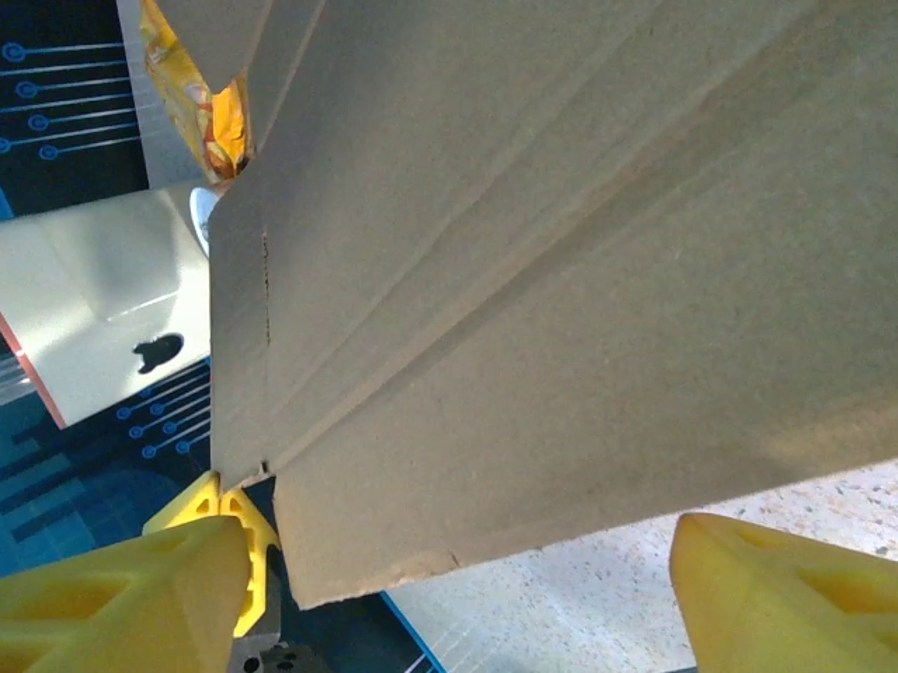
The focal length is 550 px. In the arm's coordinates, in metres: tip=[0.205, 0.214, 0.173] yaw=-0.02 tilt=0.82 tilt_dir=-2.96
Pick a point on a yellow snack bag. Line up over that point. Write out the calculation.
Yellow snack bag: pixel (211, 119)
Where the gripper would land: (803, 252)
Offset right in the picture ~ -0.376 m
Offset up in the picture ~ -0.008 m (measured parallel to the ground, though from here the point appears above the landing spot)
Picture right, in the arm's axes = (cos(yaw), sin(yaw)) = (cos(-0.02), sin(-0.02)) = (1.000, -0.020)
Picture up, in the arm's axes = (-sin(yaw), cos(yaw)) = (0.020, 1.000)
Move = offset right * picture right + offset up * picture up = -0.376 * (1.000, -0.020) + (-0.008) * (0.020, 1.000) = (-0.376, 0.000) m
New position = tip + move = (0.205, 0.214) + (-0.376, 0.000) = (-0.171, 0.214) m
Length of the move = sqrt((-0.376)**2 + 0.000**2) = 0.376 m
Lined up already (within 0.02 m)? 0.376 >= 0.02, so no
